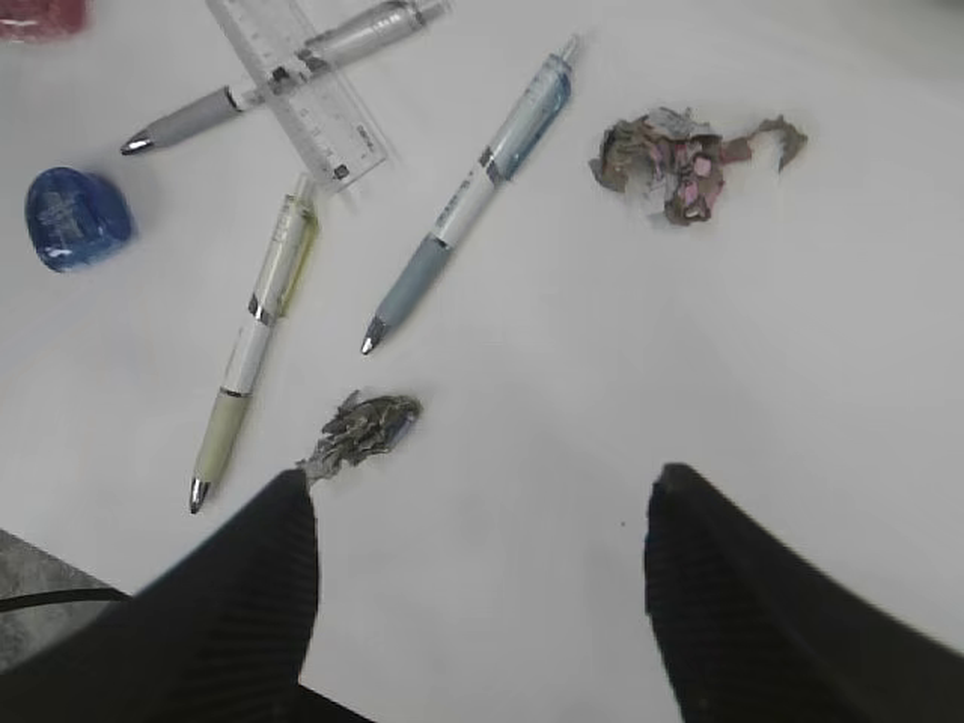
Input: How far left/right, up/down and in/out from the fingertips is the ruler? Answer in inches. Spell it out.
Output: Left two inches, up one inch, forward nine inches.
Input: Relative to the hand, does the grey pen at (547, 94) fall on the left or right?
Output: Right.
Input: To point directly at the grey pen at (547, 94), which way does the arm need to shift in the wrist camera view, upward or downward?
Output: Up.
